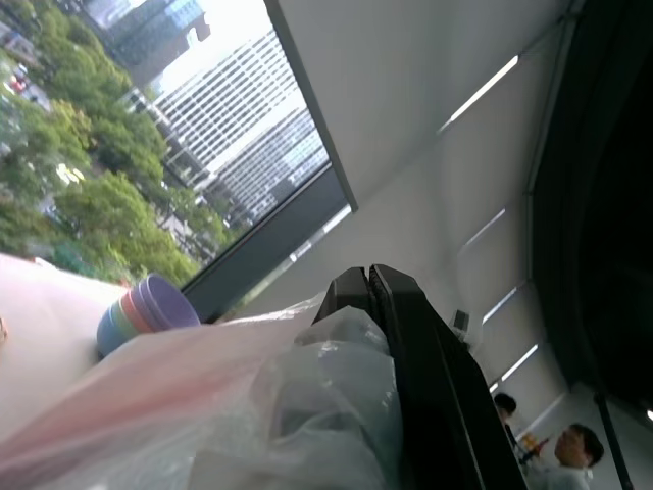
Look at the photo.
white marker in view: No.
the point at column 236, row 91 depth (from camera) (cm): 124.0
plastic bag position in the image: column 307, row 399
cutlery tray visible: No.
